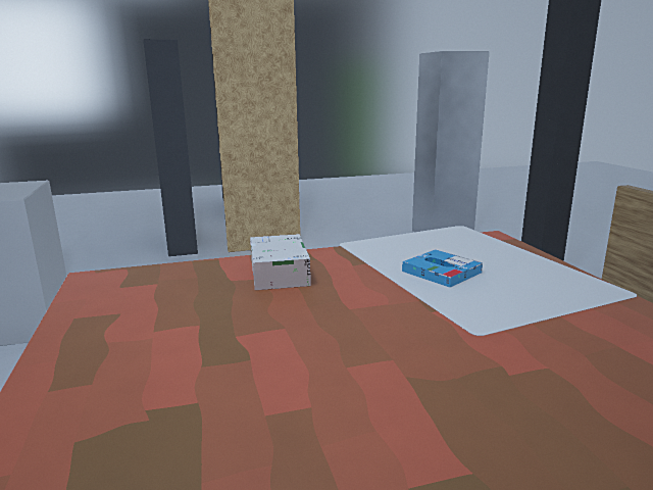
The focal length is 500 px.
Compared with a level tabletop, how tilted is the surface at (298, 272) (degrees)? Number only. 90
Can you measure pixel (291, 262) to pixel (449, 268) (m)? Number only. 0.207
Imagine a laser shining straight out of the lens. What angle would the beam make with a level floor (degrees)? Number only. 18
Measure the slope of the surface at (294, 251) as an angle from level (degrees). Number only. 0
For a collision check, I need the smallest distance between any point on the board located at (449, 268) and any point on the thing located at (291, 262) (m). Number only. 0.130
